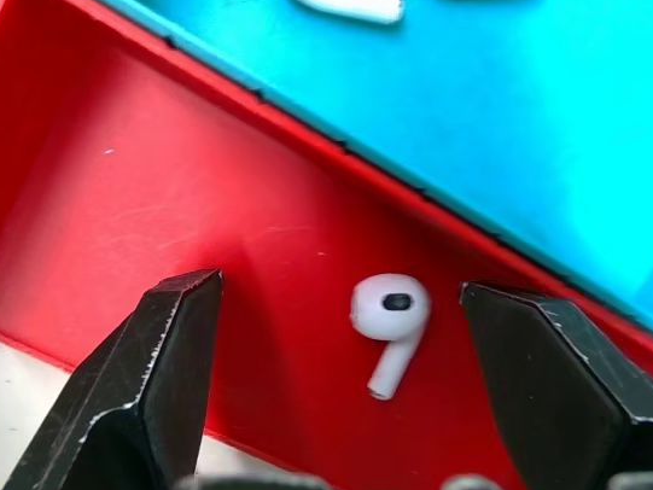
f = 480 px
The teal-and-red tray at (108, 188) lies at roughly 10.3 cm from the camera.
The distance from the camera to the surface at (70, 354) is 10.3 cm.
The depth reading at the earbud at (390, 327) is 10.6 cm.
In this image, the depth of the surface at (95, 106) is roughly 10.1 cm.
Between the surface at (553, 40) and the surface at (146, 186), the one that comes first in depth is the surface at (146, 186).
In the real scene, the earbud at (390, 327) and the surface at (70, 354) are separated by 7.2 cm, point to point.
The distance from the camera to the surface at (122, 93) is 10.1 cm.
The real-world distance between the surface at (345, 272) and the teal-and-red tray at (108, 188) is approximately 5.6 cm.
